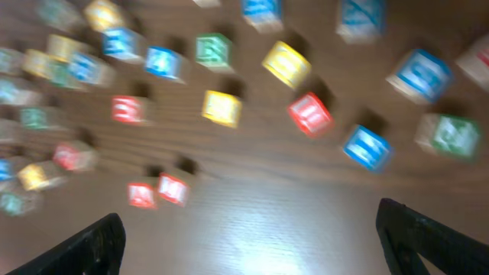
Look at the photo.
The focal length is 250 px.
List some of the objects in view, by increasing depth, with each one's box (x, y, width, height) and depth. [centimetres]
green block: [432, 115, 49, 42], 21.7 cm
blue block: [396, 50, 57, 53], 21.7 cm
blue block: [342, 0, 43, 35], 22.6 cm
blue block: [343, 125, 49, 46], 23.5 cm
red block: [288, 92, 45, 46], 24.6 cm
yellow block: [262, 41, 49, 48], 24.7 cm
green block: [196, 34, 35, 35], 26.5 cm
yellow block: [202, 90, 39, 38], 26.7 cm
blue block: [146, 47, 35, 32], 28.1 cm
blue block: [103, 28, 35, 32], 29.2 cm
yellow block: [85, 0, 40, 32], 29.6 cm
red block: [128, 183, 29, 26], 30.5 cm
blue block: [69, 53, 30, 30], 30.9 cm
yellow block: [47, 34, 36, 29], 31.5 cm
yellow block: [22, 49, 28, 29], 32.7 cm
green block: [21, 108, 28, 22], 33.8 cm
yellow block: [18, 164, 30, 27], 34.7 cm

